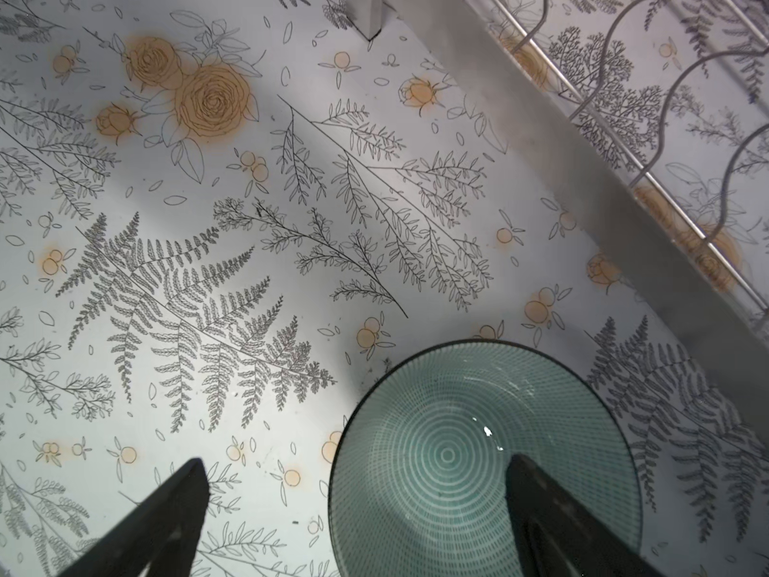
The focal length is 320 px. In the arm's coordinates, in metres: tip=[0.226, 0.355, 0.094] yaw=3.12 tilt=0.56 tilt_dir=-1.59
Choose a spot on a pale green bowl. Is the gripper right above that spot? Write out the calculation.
Pale green bowl: pixel (476, 401)
Going straight down, the gripper lands at: (356, 445)
Offset right in the picture ≈ 0.059 m
Offset up in the picture ≈ 0.007 m
Picture right, in the arm's axes = (cos(yaw), sin(yaw)) = (cos(3.12), sin(3.12)) = (-1.000, 0.022)
Picture up, in the arm's axes = (-sin(yaw), cos(yaw)) = (-0.022, -1.000)
Move = offset right · picture right + offset up · picture up = 0.059 · (-1.000, 0.022) + 0.007 · (-0.022, -1.000) = (-0.059, -0.006) m
New position = tip + move = (0.226, 0.355) + (-0.059, -0.006) = (0.167, 0.349) m
Distance to move = √((-0.059)² + (-0.006)²) = 0.059 m
Lined up (within 0.02 m)? 0.059 ≥ 0.02, so no
